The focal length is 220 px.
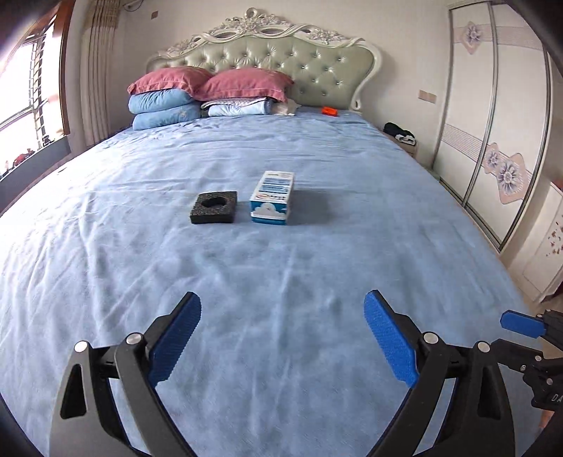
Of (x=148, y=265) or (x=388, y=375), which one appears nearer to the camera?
(x=388, y=375)

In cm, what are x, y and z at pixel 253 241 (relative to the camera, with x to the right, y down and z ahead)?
(-3.7, 0.8, 28.0)

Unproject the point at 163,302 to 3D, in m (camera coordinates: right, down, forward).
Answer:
(-0.124, 0.071, 0.195)

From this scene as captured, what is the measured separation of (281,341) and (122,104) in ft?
7.767

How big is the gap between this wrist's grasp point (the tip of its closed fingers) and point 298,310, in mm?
78

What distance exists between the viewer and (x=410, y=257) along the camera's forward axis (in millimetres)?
260

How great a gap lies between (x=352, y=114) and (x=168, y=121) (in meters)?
1.311

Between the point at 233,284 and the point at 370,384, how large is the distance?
16.6cm

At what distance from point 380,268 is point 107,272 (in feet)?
1.165

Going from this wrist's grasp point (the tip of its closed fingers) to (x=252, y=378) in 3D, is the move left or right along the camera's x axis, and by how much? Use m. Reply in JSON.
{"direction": "left", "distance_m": 0.023}

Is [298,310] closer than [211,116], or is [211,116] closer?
[298,310]

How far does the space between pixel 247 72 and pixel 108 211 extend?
1297 millimetres

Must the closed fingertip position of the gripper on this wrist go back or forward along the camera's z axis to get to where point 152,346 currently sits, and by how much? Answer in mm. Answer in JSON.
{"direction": "back", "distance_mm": 68}

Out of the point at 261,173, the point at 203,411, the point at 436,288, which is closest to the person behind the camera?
the point at 203,411

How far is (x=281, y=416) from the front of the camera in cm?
11.8

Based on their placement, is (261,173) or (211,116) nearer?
(261,173)

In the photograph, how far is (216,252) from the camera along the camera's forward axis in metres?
0.260

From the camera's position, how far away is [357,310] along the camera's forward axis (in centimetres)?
19.7

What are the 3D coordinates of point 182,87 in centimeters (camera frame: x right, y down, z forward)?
(-65.7, -97.7, 107.0)

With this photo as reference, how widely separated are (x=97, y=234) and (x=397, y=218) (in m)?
0.523

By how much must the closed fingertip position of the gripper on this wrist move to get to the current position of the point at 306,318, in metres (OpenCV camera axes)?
(0.022, 0.042, 0.060)

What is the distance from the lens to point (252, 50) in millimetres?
1268

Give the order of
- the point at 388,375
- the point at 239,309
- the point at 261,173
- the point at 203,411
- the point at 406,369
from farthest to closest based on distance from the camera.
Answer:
the point at 261,173
the point at 239,309
the point at 388,375
the point at 203,411
the point at 406,369

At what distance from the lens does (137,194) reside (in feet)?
1.271

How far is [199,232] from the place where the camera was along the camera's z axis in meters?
0.292

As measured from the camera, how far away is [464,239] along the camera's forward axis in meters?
0.306

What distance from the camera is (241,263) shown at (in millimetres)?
248
